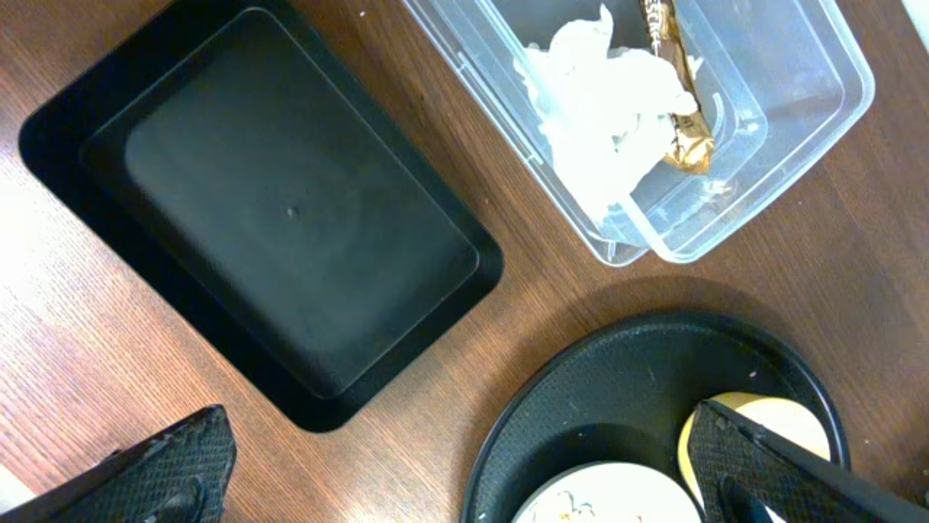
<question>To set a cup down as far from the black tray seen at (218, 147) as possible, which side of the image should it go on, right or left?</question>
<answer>Right</answer>
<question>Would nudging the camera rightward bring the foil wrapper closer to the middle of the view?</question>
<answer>Yes</answer>
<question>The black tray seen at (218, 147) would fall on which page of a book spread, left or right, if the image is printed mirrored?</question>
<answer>Right</answer>
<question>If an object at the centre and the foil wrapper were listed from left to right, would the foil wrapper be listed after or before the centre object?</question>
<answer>After</answer>
